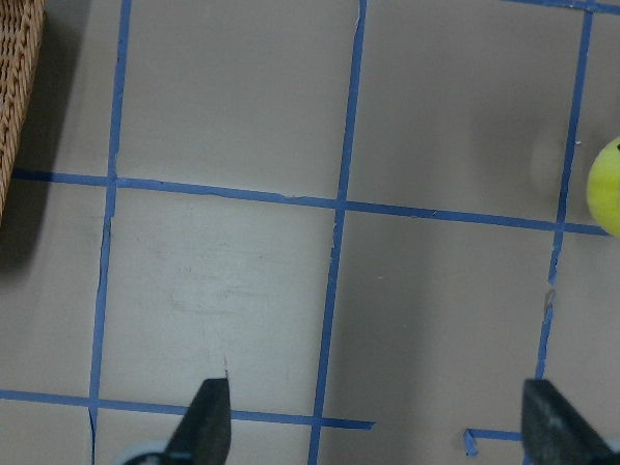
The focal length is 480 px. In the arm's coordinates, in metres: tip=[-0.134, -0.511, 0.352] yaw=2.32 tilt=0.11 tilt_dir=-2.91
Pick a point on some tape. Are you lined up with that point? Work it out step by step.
Tape: at (615, 173)
Where the gripper would land: (331, 267)
Error right in the image ≈ 0.243 m
Error up in the image ≈ 0.087 m
Image right, in the arm's axes = (cos(yaw), sin(yaw)) = (cos(2.32), sin(2.32)) = (-0.681, 0.732)
Image up, in the arm's axes = (-sin(yaw), cos(yaw)) = (-0.732, -0.681)
Move = error right × image right + error up × image up = 0.243 × (-0.681, 0.732) + 0.087 × (-0.732, -0.681) = (-0.229, 0.119) m
Target = tip + move = (-0.134, -0.511) + (-0.229, 0.119) = (-0.363, -0.392) m
Distance to move = √((-0.229)² + 0.119²) = 0.258 m
Lined up (within 0.02 m)? 0.258 ≥ 0.02, so no
